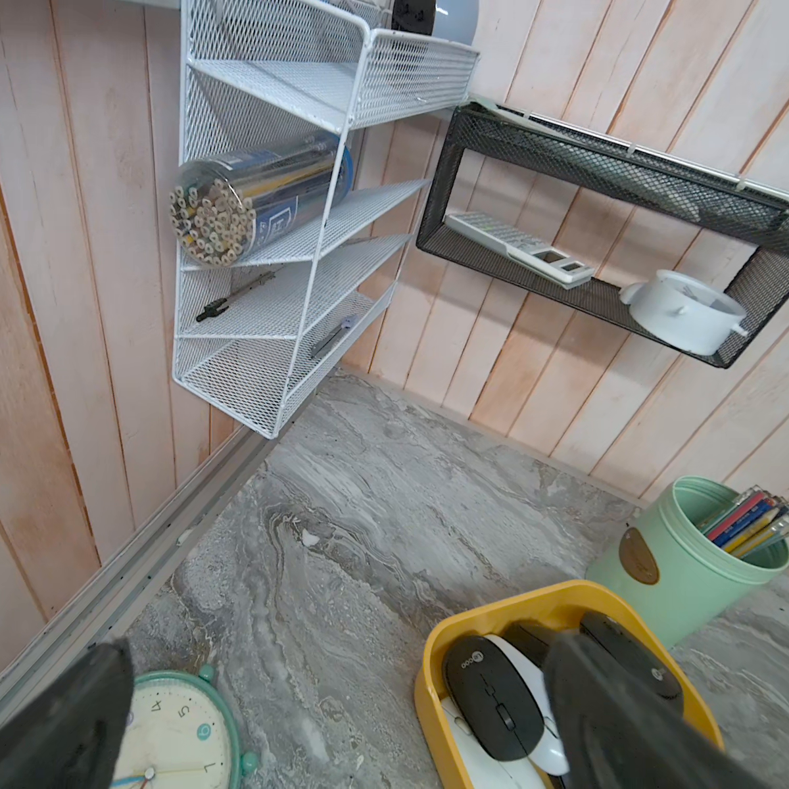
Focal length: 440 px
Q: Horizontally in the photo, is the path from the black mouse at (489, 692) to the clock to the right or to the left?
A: Left
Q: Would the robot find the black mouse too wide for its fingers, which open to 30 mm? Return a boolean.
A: True
